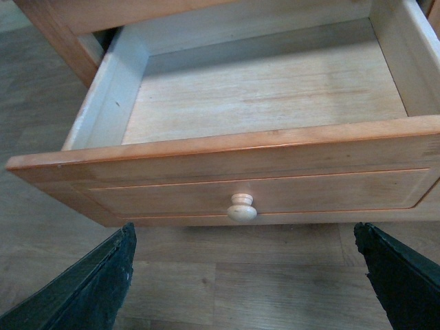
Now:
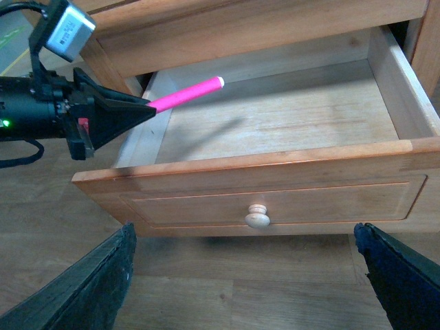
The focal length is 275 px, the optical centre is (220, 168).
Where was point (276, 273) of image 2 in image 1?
[261, 256]
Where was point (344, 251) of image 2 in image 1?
[332, 231]
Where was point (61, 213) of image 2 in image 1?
[28, 194]
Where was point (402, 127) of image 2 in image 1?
[413, 99]
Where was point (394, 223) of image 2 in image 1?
[399, 212]
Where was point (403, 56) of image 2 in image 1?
[419, 10]
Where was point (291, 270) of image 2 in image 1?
[277, 252]
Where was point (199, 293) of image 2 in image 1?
[179, 277]
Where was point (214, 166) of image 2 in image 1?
[186, 149]
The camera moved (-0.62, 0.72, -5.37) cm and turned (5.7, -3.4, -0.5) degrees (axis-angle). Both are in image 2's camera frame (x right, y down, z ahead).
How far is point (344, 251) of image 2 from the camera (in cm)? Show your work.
Match in image 1: (332, 231)
Lens distortion: small
With the camera's turn undone = (332, 231) rotated by (-5.7, 3.4, 0.5) degrees = (354, 264)
Shift in y = 264 − 251 = 13 px
Pixels from centre = 264 − 168 = 96 px
Depth = (focal length × move down − pixels from centre × move ahead) / shift = (275 × 0.72 − 96 × (-5.37)) / 13 = (198 − (-515.52)) / 13 = 713.52 / 13 = 54.9 cm
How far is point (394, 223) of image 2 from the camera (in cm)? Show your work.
Match in image 1: (399, 212)
Lens distortion: small
With the camera's turn undone = (399, 212) rotated by (-5.7, 3.4, 0.5) degrees = (427, 245)
Shift in x = 427 − 394 = 33 px
Pixels from centre = 427 − 220 = 207 px
Depth = (focal length × move right − pixels from centre × move ahead) / shift = (275 × (-0.62) − 207 × (-5.37)) / 33 = (-170.5 − (-1111.59)) / 33 = 941.09 / 33 = 28.5 cm
